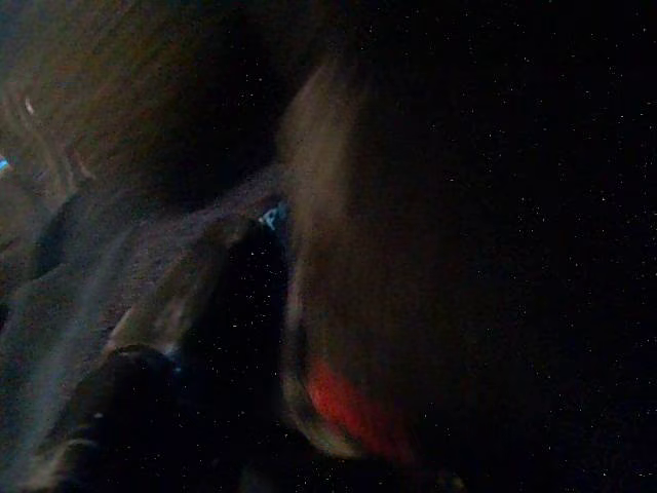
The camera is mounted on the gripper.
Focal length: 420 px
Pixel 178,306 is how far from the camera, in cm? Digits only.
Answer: 6.2
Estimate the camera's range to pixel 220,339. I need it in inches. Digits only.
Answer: 2.6
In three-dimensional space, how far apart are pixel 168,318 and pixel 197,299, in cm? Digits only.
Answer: 0.5
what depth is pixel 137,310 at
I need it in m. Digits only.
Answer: 0.061
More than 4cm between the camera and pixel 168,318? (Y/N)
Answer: Y
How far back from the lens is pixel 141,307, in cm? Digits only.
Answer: 6.1
